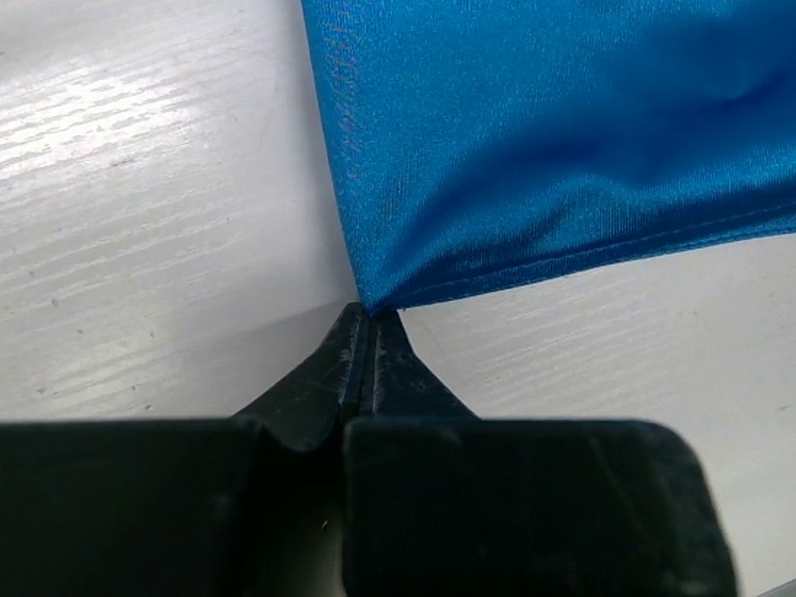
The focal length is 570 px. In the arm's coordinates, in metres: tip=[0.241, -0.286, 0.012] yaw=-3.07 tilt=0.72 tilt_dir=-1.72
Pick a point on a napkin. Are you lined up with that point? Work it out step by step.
Napkin: pixel (581, 74)
Spot straight below the gripper: (371, 317)
Offset right in the image ≈ 0.054 m
Offset up in the image ≈ 0.062 m
Image right, in the arm's axes = (cos(yaw), sin(yaw)) = (cos(-3.07), sin(-3.07)) = (-0.997, -0.072)
Image up, in the arm's axes = (-sin(yaw), cos(yaw)) = (0.072, -0.997)
Move = offset right × image right + offset up × image up = 0.054 × (-0.997, -0.072) + 0.062 × (0.072, -0.997) = (-0.049, -0.066) m
Goal = tip + move = (0.241, -0.286) + (-0.049, -0.066) = (0.192, -0.352) m
Distance to move = √((-0.049)² + (-0.066)²) = 0.082 m
Lined up (within 0.02 m)? 0.082 ≥ 0.02, so no
